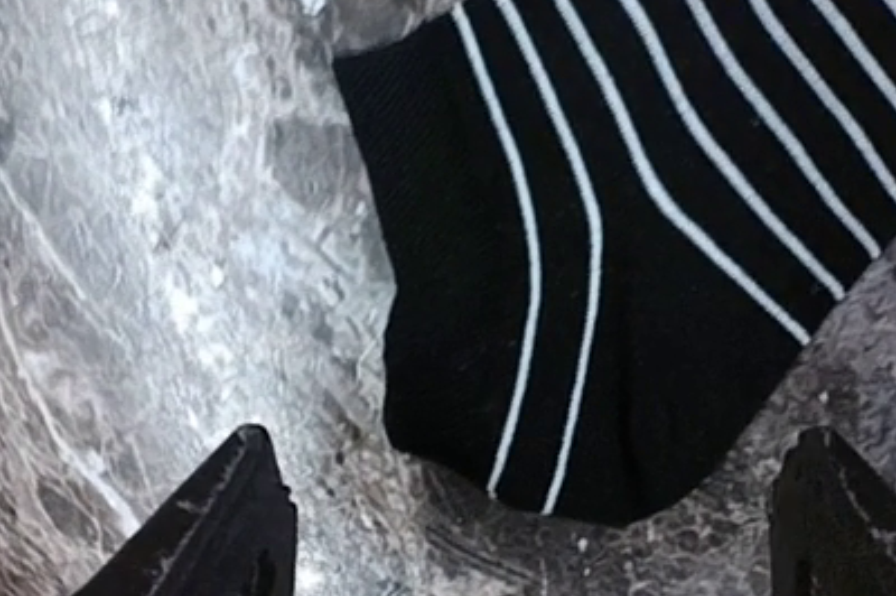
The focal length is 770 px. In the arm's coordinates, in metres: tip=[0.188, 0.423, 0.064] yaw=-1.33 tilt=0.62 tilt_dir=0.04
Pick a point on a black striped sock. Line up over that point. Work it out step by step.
Black striped sock: pixel (648, 153)
Spot straight below the gripper: (504, 406)
Error right in the image ≈ 0.025 m
Error up in the image ≈ 0.038 m
Image right, in the arm's axes = (cos(yaw), sin(yaw)) = (cos(-1.33), sin(-1.33)) = (0.238, -0.971)
Image up, in the arm's axes = (-sin(yaw), cos(yaw)) = (0.971, 0.238)
Move = error right × image right + error up × image up = 0.025 × (0.238, -0.971) + 0.038 × (0.971, 0.238) = (0.043, -0.015) m
Goal = tip + move = (0.188, 0.423) + (0.043, -0.015) = (0.231, 0.408) m
Distance to move = √(0.043² + (-0.015)²) = 0.046 m
Already lined up (within 0.02 m)? 0.046 ≥ 0.02, so no
